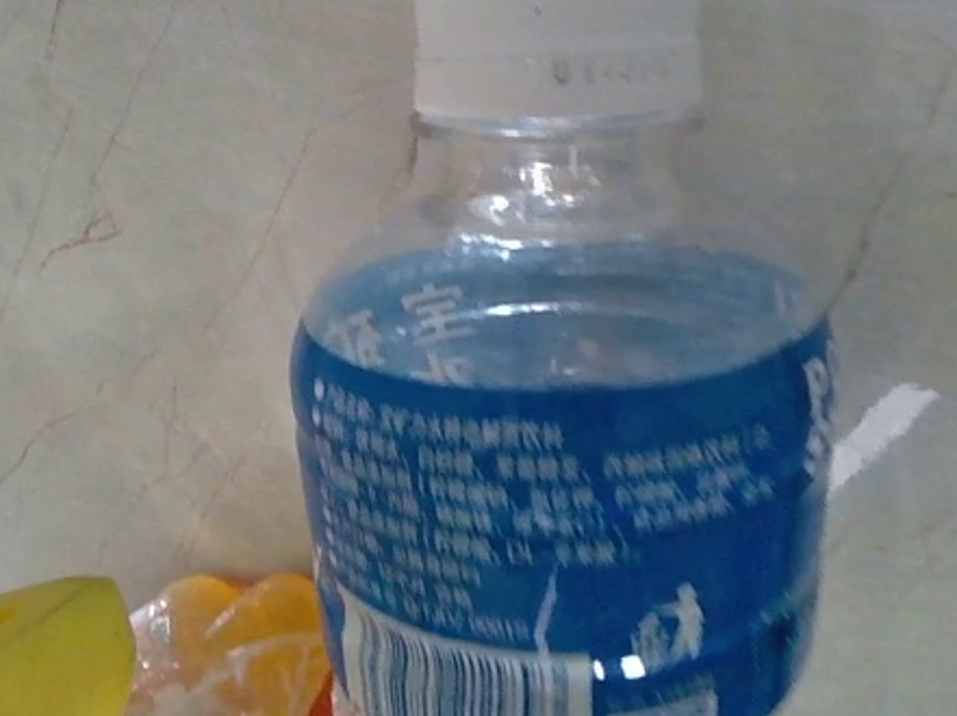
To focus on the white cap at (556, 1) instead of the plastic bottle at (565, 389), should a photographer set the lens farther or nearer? farther
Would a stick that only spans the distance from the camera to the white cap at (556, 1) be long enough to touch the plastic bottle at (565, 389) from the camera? yes
